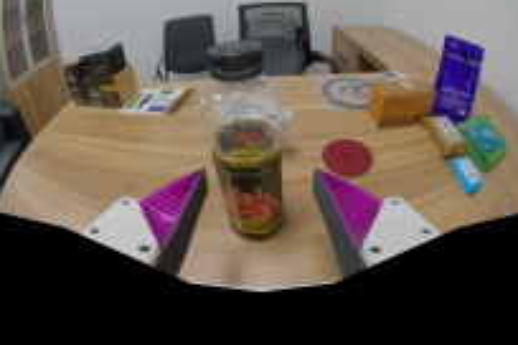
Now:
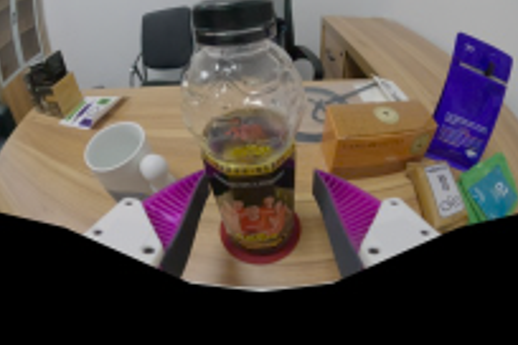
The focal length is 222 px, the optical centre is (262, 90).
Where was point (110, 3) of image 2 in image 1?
[128, 9]
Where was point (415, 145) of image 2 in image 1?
[425, 103]
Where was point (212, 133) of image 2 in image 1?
moved
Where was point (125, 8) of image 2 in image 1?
[144, 15]
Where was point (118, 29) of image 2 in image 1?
[136, 34]
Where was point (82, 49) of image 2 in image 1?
hidden
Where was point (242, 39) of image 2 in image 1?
moved
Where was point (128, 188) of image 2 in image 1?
hidden
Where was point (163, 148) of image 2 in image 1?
hidden
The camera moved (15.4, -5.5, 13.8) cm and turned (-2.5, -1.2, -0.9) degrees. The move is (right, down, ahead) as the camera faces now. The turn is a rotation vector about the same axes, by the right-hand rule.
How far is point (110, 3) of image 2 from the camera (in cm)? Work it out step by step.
Same point in image 1: (128, 9)
Lens distortion: too large to triangulate
Estimated depth: about 136.9 cm
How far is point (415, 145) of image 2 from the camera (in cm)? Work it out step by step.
Same point in image 1: (425, 103)
Lens distortion: too large to triangulate
Estimated depth: about 23.6 cm
